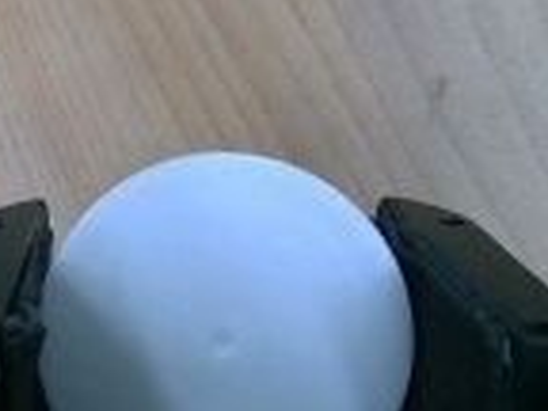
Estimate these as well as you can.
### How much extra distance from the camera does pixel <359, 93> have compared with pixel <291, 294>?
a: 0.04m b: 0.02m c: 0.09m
c

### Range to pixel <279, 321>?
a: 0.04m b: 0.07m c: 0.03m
b

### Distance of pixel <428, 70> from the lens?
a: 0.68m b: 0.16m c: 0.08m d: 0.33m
b

